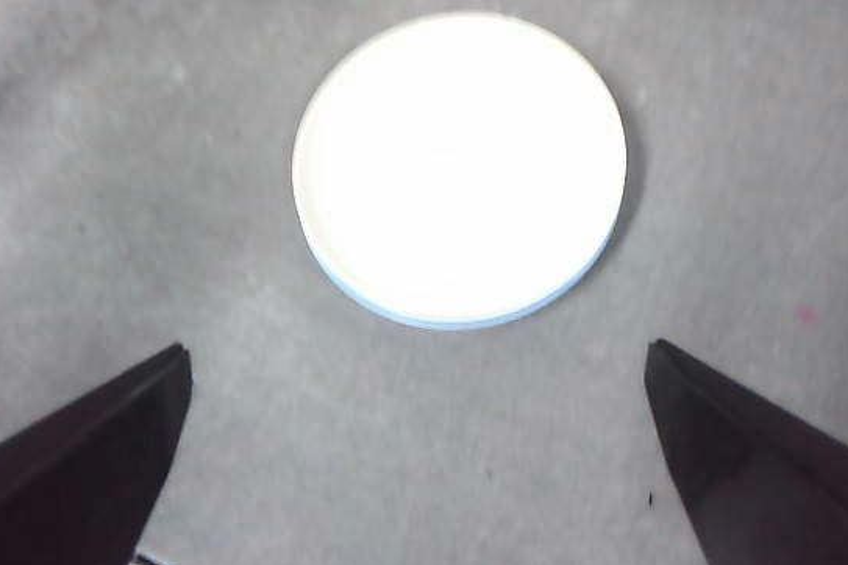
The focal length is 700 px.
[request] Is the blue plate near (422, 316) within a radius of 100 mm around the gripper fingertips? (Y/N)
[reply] N
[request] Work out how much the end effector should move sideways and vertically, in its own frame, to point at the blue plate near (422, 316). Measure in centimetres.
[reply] To line the gripper up with the blue plate near (422, 316) in its own frame, it should move 0.2 cm to the right and 14.0 cm down.
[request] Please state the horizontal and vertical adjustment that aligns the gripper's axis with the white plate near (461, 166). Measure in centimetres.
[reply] It's 2.8 cm to the right and 7.7 cm down.
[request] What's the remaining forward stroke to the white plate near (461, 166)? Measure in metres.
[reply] It's 0.334 m.
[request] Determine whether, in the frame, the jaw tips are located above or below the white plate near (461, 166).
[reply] In the frame, the jaw tips are below the white plate near (461, 166).
